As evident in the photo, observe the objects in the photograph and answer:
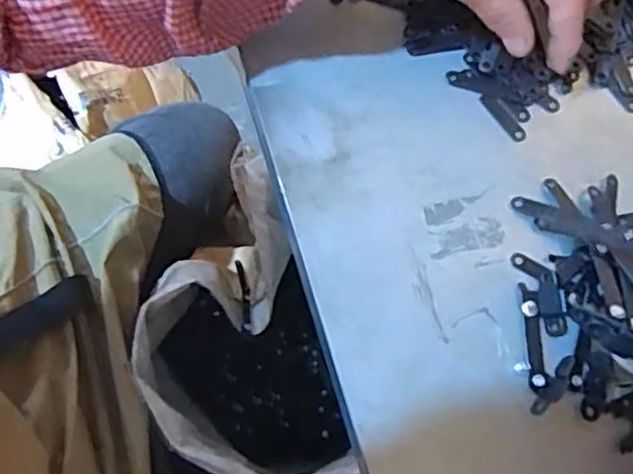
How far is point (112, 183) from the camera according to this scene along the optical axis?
1.997ft

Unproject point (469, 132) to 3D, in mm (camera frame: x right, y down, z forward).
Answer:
(86, -59, 386)

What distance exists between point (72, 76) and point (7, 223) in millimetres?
509

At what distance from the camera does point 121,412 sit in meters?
0.551

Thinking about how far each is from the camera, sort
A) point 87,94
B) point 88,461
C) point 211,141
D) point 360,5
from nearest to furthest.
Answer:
point 360,5
point 88,461
point 211,141
point 87,94

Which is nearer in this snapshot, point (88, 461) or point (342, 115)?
point (342, 115)

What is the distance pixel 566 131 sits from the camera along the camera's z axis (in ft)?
1.294

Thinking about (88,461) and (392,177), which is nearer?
(392,177)

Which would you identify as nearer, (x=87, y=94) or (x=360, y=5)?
(x=360, y=5)

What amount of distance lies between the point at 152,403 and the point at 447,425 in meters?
0.260

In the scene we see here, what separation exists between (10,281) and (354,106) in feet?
0.973

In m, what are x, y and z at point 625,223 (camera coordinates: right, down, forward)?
(0.169, -0.007, 0.379)

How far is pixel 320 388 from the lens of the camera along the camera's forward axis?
738 mm

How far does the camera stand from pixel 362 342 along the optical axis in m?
0.354

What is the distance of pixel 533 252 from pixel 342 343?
0.380 ft

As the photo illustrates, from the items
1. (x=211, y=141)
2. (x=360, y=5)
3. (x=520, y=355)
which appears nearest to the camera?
(x=520, y=355)

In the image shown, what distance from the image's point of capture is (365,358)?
1.155ft

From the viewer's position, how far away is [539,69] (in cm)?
39.0

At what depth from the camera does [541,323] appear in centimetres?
36.1

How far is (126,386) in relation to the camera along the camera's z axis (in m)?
0.568

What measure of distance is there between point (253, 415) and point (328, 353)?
0.424m

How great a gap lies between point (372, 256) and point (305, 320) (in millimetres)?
387

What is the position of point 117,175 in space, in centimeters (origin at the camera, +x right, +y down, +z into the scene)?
(-18.4, -5.7, 61.6)
